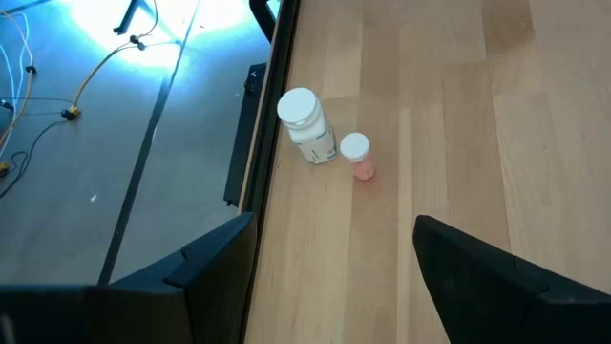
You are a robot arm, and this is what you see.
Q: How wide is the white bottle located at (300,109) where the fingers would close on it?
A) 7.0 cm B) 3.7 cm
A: B)
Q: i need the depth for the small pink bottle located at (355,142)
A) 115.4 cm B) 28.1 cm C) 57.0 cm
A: B)
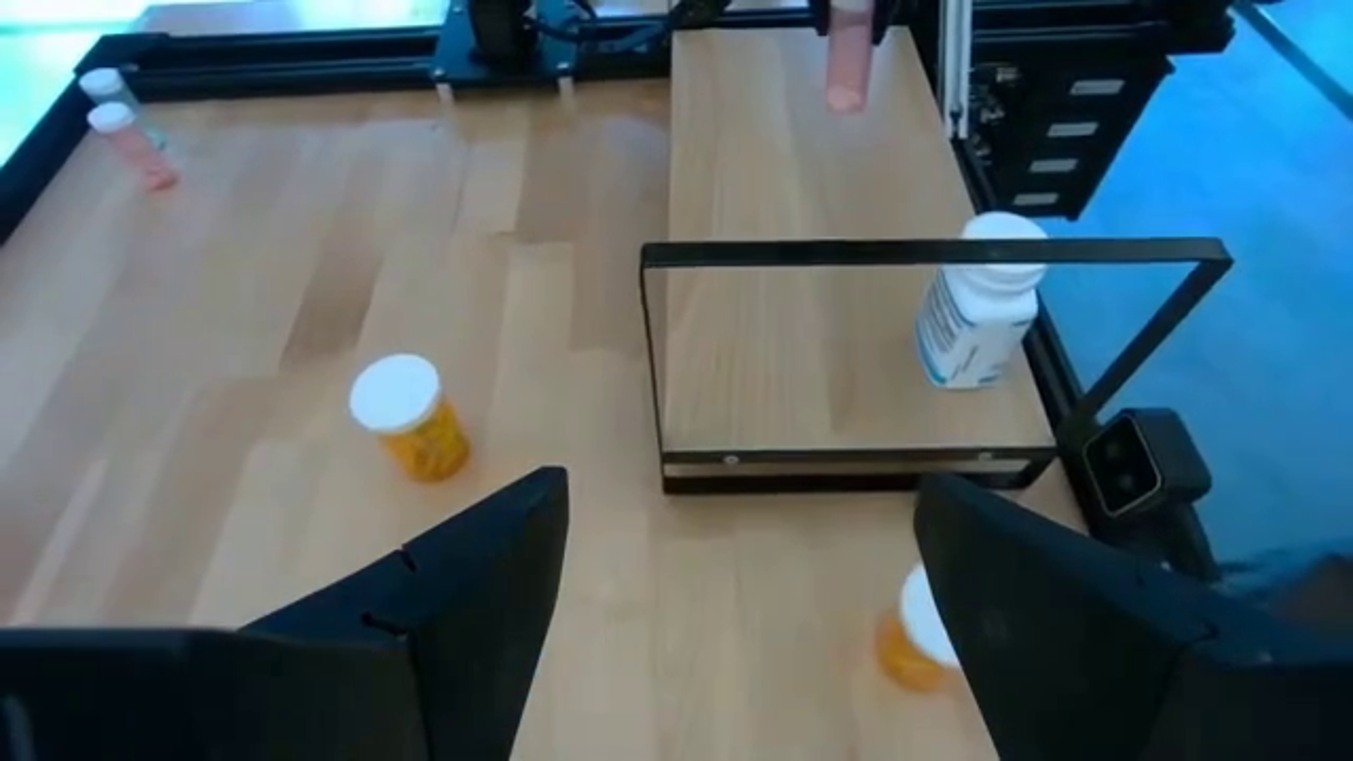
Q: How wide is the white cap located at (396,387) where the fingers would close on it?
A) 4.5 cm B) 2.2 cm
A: A)
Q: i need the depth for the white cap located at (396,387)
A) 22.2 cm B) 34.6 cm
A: B)
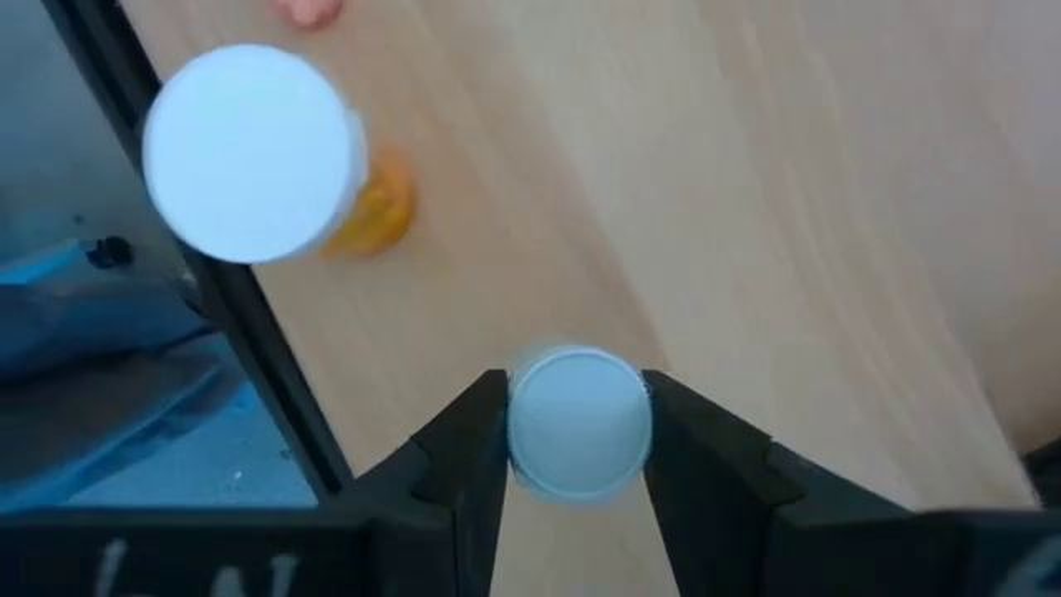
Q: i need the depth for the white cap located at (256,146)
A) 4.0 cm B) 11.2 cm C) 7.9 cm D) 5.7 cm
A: B)
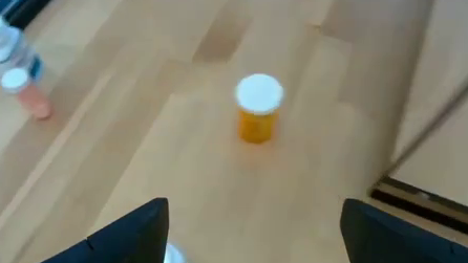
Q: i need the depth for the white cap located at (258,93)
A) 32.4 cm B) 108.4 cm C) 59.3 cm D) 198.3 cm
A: A)
